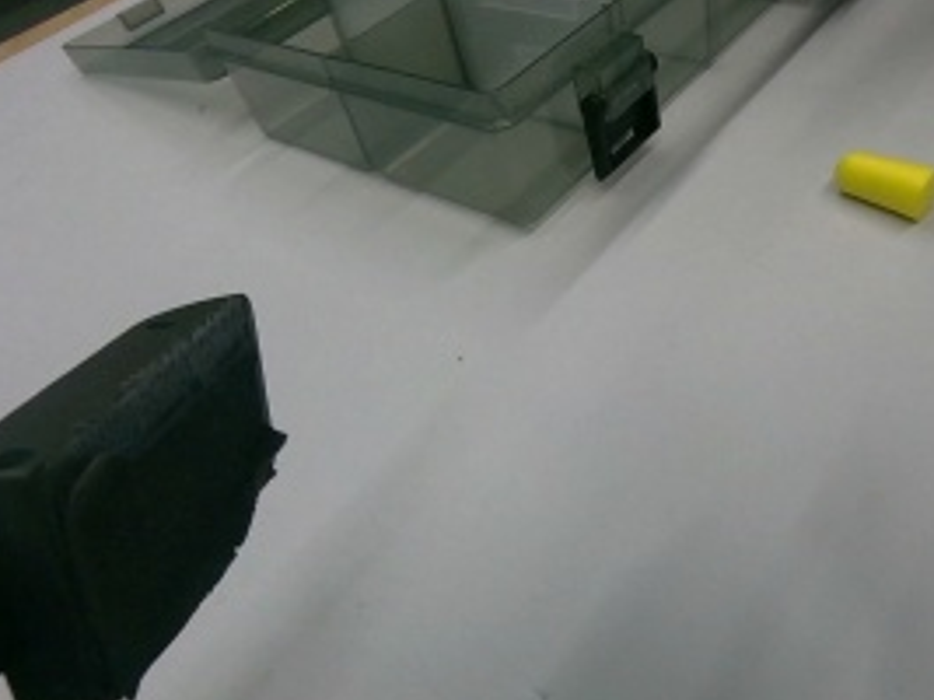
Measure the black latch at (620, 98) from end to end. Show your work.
Real size: about 3.0 cm
Edge pixels: (609, 47), (632, 153)
Size in the image = sqrt((632 - 609)^2 + (153 - 47)^2) = 108 px
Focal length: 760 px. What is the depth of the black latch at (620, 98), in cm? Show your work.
Distance from the camera = focal length * real size / size in the image = 760 * 3.0 / 108 = 21.1 cm
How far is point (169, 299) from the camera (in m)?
0.21
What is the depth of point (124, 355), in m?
0.08
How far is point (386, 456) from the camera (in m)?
0.16
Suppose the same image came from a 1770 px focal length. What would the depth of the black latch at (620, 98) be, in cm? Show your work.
Distance from the camera = focal length * real size / size in the image = 1770 * 3.0 / 108 = 49.2 cm
